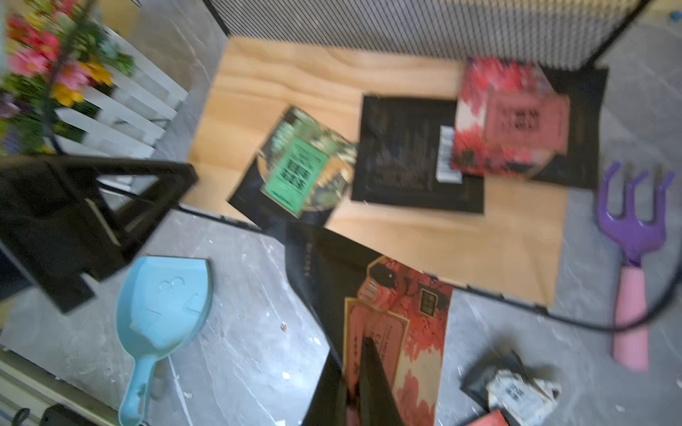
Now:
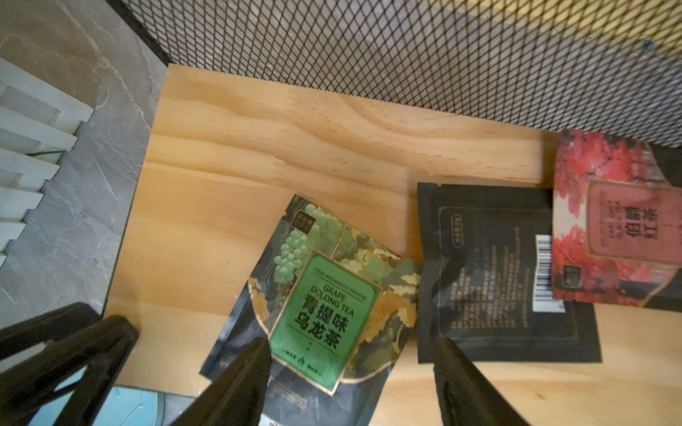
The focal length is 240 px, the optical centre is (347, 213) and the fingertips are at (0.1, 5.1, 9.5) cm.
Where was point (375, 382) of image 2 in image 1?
[326, 215]
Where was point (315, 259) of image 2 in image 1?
[295, 139]
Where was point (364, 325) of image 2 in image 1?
[319, 176]
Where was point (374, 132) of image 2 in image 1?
[343, 68]
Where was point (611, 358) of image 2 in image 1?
[494, 215]
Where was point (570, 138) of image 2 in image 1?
[472, 61]
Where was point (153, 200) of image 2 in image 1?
[214, 110]
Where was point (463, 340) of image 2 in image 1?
[382, 191]
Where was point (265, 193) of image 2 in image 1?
[274, 105]
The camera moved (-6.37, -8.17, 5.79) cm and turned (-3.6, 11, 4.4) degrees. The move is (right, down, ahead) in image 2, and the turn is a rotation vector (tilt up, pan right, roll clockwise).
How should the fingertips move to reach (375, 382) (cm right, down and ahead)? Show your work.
Same point in image 1: (326, 215)
Lens distortion: small
With the camera's turn undone = (326, 215) rotated by (3.6, -11, -4.4) degrees = (278, 203)
Parallax in y = 203 - 382 = -179 px
Pixels from centre = 203 - 213 = -10 px
Depth = (focal length · move down - pixels from centre · move ahead) / parallax = (240 · (-8.17) - (-10) · 5.79) / (-179) = (-1960.8 - (-57.9)) / (-179) = -1902.9 / (-179) = 10.6 cm
Right of the camera ≈ 1.3 cm
Down from the camera ≈ 7.0 cm
Offset = (right, down, depth) - fingertips = (1.3, 7.0, 10.6) - (0.1, 5.1, 9.5) = (1.2, 1.9, 1.1) cm
Between the fingers? no
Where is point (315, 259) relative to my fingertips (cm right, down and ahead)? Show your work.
Same point in image 1: (295, 139)
Lens distortion: small, but non-square pixels can throw off triangulation
Depth by eye ≈ 12.1 cm
Right of the camera ≈ -1.6 cm
Down from the camera ≈ 2.1 cm
Offset = (right, down, depth) - fingertips = (-1.6, 2.1, 12.1) - (0.1, 5.1, 9.5) = (-1.7, -3.0, 2.6) cm
Between the fingers? no
